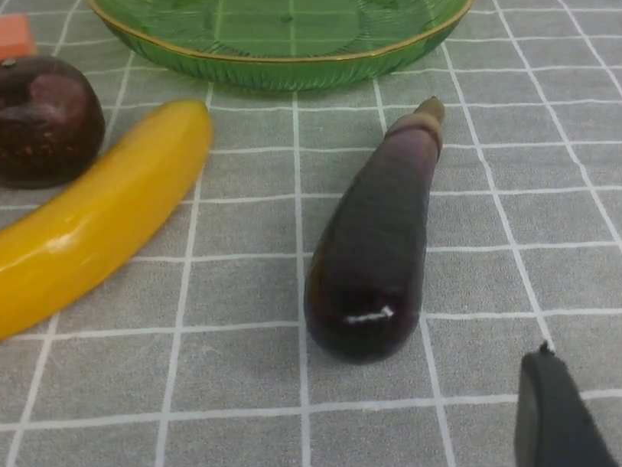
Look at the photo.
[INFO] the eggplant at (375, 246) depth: 24.9 centimeters
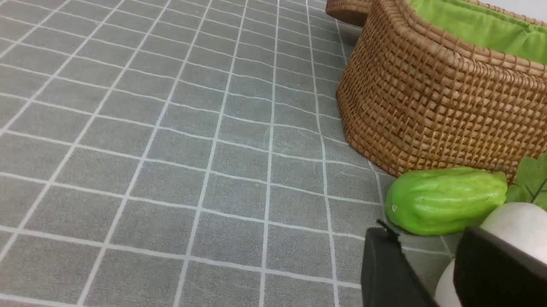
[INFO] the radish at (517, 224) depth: 24.3 centimeters
